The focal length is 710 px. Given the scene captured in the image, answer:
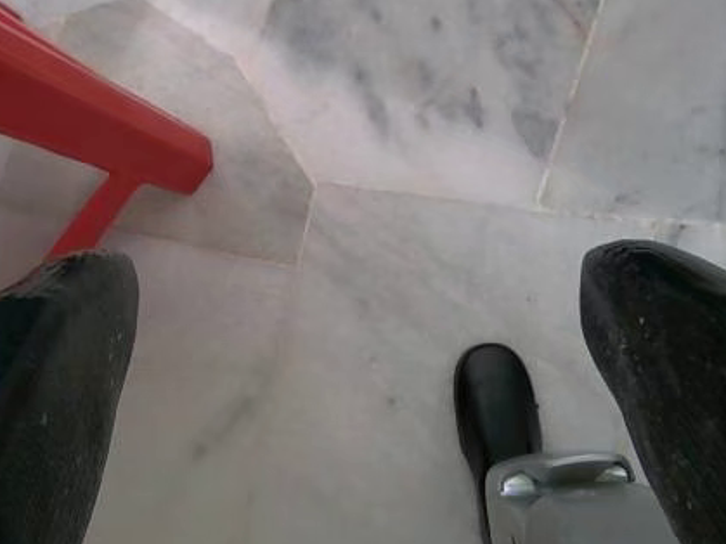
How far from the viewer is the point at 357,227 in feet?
2.289

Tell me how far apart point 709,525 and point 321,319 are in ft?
2.033

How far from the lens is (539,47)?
69.9 cm

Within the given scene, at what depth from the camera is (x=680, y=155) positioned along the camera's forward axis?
0.679 metres

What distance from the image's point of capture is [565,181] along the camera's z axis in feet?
2.245

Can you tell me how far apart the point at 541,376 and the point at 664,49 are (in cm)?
33.7

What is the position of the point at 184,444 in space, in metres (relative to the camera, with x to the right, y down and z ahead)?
(-0.176, 0.169, 0.698)

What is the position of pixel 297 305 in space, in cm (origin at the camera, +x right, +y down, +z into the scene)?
(-6.6, 3.3, 69.7)

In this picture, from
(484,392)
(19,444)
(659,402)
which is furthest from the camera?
(484,392)

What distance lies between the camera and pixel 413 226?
0.693 metres

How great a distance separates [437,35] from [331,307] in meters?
0.295

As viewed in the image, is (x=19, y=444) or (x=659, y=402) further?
(x=659, y=402)

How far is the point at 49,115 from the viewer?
469 mm

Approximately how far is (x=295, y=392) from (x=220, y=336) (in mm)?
92

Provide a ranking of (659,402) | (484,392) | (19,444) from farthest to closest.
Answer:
(484,392)
(659,402)
(19,444)

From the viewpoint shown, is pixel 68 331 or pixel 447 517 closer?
pixel 68 331

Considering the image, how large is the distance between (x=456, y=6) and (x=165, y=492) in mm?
567

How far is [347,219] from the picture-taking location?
699mm

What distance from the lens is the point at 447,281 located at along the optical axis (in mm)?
685

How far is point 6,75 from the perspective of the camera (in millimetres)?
415

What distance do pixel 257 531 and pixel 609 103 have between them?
0.530m

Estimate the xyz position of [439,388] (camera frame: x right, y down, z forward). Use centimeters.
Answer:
(7.0, 10.8, 67.7)

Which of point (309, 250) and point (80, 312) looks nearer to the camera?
point (80, 312)
